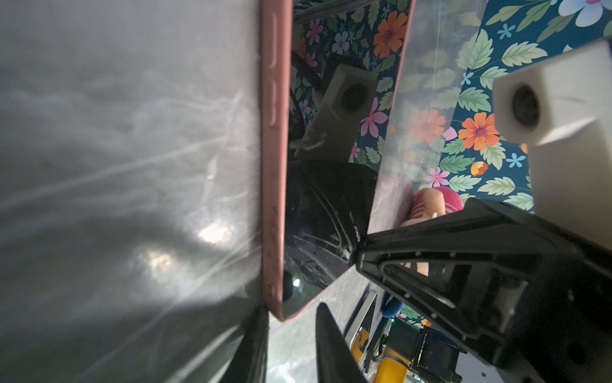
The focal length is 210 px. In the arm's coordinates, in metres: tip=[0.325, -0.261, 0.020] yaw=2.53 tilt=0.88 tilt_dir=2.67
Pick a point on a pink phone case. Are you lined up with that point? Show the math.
Pink phone case: at (274, 166)
Where the gripper would land, going straight down: (292, 317)
Error right in the picture: about -0.006 m
Error up in the picture: about 0.064 m
Picture right, in the arm's axes = (cos(yaw), sin(yaw)) = (cos(2.53), sin(2.53)) = (-0.819, 0.574)
Picture up, in the arm's axes = (-sin(yaw), cos(yaw)) = (-0.574, -0.819)
Move = error right * picture right + error up * picture up = -0.006 * (-0.819, 0.574) + 0.064 * (-0.574, -0.819) = (-0.032, -0.056) m
Target = tip + move = (0.325, -0.261) + (-0.032, -0.056) = (0.293, -0.317) m
Length of the move = sqrt((-0.032)^2 + (-0.056)^2) = 0.064 m
Lined up (within 0.02 m)? 0.064 >= 0.02, so no
